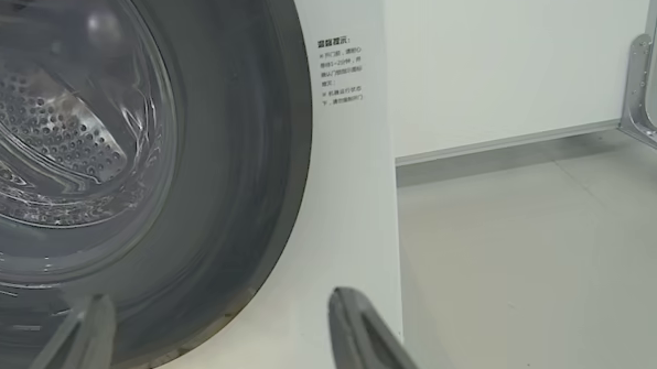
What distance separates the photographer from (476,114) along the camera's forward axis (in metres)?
1.147

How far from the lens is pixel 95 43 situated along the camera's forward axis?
0.384m

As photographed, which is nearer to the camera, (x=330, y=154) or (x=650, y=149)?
(x=330, y=154)

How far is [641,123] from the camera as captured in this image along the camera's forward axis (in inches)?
46.43

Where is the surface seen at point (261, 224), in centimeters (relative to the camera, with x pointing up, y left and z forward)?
(-2.9, 4.8, 39.5)

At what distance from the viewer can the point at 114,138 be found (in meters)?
0.430

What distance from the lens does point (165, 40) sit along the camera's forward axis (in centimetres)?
35.6

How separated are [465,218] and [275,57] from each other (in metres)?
0.792

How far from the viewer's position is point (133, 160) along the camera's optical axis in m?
0.433

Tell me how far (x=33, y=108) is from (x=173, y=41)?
157 mm

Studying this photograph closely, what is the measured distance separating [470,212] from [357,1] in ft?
2.508

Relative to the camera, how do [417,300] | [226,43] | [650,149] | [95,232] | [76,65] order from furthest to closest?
[650,149]
[417,300]
[95,232]
[76,65]
[226,43]

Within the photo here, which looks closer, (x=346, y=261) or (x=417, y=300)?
(x=346, y=261)

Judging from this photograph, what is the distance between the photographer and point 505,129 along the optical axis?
1173 millimetres

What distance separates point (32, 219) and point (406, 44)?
78.0 centimetres

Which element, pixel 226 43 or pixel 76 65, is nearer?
pixel 226 43

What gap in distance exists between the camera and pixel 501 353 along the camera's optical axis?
2.467 ft

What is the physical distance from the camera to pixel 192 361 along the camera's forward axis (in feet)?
1.653

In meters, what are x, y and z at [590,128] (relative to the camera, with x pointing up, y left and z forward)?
(0.106, -0.507, 1.201)

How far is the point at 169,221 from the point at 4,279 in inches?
6.65

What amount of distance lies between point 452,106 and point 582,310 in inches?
18.34

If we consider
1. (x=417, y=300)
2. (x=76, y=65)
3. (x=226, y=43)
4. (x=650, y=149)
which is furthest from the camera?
(x=650, y=149)

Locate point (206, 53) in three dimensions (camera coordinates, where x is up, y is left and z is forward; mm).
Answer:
(84, 78, 351)
